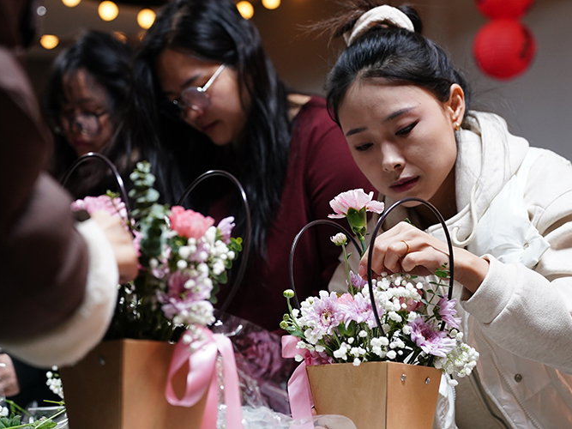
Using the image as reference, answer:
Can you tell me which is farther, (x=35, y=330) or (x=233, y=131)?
(x=233, y=131)

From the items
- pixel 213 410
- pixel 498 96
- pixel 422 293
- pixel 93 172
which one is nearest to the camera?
pixel 213 410

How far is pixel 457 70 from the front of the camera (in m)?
1.50

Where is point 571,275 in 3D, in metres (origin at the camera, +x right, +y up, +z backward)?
(0.52, -0.11, -1.21)

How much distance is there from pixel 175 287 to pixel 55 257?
22cm

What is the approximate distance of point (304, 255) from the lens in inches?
67.1

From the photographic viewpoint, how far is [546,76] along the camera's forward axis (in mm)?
2123

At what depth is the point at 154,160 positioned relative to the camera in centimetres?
196

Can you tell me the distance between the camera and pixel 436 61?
4.55 feet

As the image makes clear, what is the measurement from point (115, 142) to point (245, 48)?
55 centimetres

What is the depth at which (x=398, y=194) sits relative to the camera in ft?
4.35

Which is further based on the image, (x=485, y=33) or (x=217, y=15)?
(x=217, y=15)

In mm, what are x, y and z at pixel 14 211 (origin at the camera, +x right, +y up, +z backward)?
(-259, 3, -612)

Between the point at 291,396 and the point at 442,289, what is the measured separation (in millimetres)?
371

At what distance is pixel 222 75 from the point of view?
1803 millimetres

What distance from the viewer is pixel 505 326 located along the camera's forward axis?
3.53 ft

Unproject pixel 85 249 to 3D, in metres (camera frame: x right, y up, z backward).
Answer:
(-0.21, -0.04, -0.69)

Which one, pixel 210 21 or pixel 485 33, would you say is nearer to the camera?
pixel 485 33

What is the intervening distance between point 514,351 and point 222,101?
1040 millimetres

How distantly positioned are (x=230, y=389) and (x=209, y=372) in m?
0.09

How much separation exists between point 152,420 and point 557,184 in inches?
36.3

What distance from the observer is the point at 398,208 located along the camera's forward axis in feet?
4.76

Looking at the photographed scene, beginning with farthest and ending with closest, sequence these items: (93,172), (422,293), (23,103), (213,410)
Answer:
(93,172)
(422,293)
(213,410)
(23,103)
